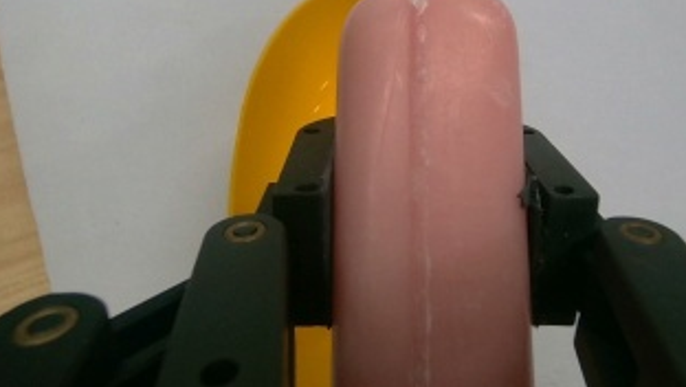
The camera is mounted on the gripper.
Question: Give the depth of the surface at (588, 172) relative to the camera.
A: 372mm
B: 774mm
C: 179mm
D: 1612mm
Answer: C: 179mm

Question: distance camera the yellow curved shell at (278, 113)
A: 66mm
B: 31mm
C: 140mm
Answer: C: 140mm

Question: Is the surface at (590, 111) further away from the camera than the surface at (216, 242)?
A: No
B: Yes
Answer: B: Yes

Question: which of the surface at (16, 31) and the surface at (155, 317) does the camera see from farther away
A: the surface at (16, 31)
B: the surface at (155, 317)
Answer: A: the surface at (16, 31)

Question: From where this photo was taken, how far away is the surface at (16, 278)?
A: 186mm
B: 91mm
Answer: A: 186mm

